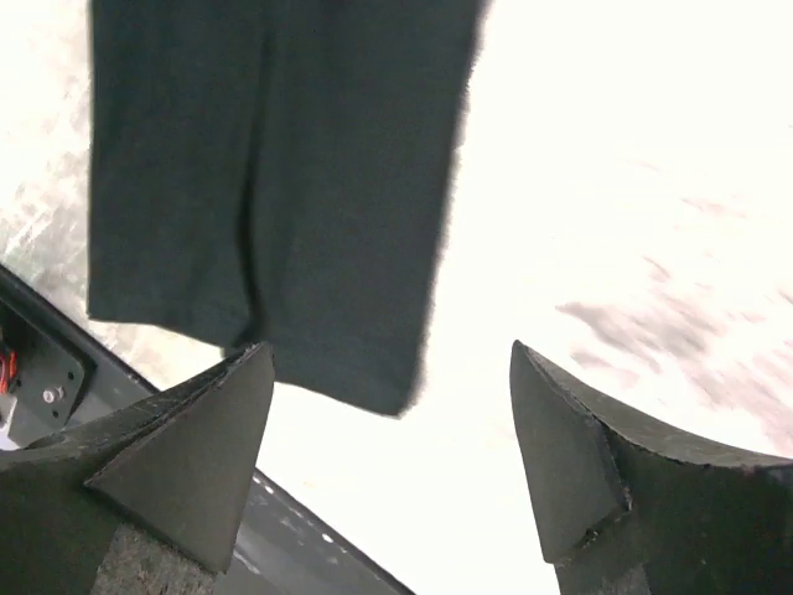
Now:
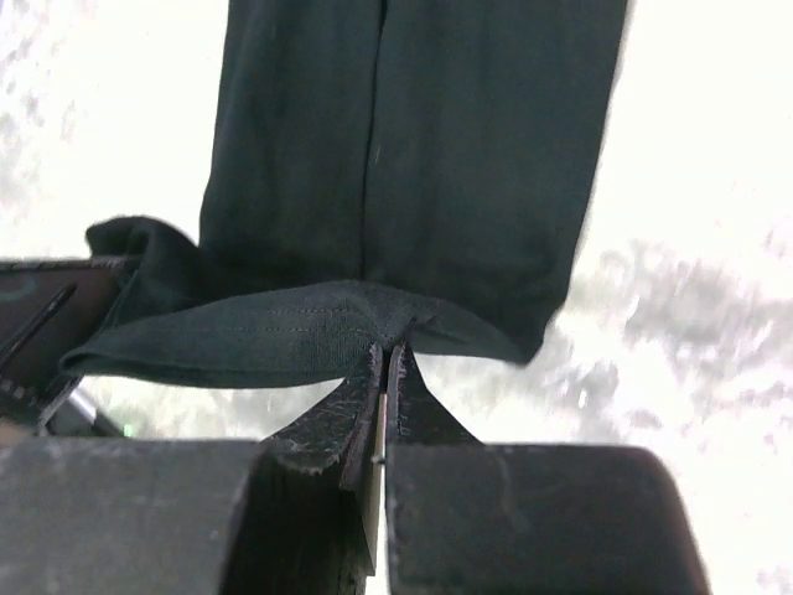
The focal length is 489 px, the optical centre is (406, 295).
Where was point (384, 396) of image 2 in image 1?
on the gripper
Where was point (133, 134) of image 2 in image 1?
out of view
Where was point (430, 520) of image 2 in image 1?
on the gripper
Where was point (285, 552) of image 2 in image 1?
on the gripper
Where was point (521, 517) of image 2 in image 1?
on the gripper
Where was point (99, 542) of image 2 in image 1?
on the gripper
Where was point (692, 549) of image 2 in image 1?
on the gripper
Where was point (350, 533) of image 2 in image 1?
on the gripper
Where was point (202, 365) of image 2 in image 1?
moved
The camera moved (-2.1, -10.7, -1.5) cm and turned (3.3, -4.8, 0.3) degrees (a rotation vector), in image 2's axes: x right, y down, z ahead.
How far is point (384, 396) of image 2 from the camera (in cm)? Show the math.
In image 1: it moves with the camera, so can't triangulate
Estimated depth ≈ 10.4 cm
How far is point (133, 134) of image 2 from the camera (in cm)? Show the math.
In image 1: out of view, so can't triangulate
Estimated depth ≈ 35.1 cm
